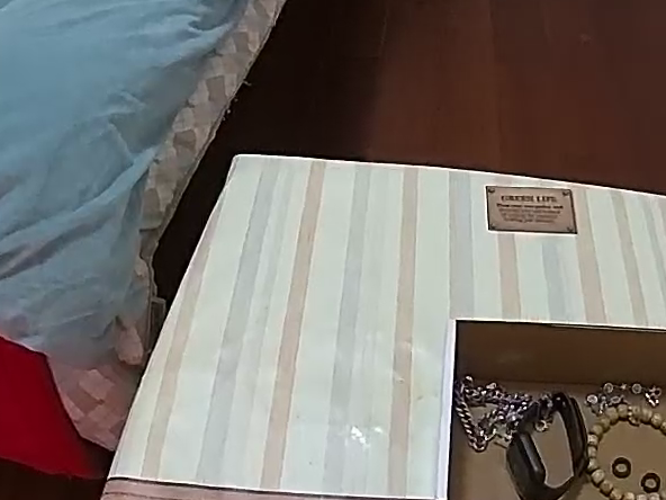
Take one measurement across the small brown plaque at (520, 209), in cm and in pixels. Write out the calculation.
Real size ~ 7.6 cm
Edges: (487, 208), (575, 211)
Size in the image = sqrt((575 - 487)**2 + (211 - 208)**2) = 88 px
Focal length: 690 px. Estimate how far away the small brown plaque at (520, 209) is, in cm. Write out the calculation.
Distance from the camera = focal length * real size / size in the image = 690 * 7.6 / 88 = 59.6 cm
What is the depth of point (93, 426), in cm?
62.3
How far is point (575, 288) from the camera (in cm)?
52.2
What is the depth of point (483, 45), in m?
1.46
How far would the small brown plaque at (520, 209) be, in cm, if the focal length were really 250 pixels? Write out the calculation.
Distance from the camera = focal length * real size / size in the image = 250 * 7.6 / 88 = 21.6 cm
